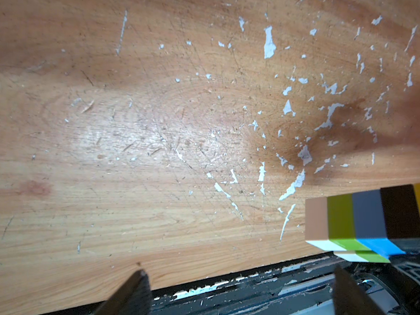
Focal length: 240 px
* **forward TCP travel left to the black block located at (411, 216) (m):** 0.063
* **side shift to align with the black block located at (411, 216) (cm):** 11.7 right
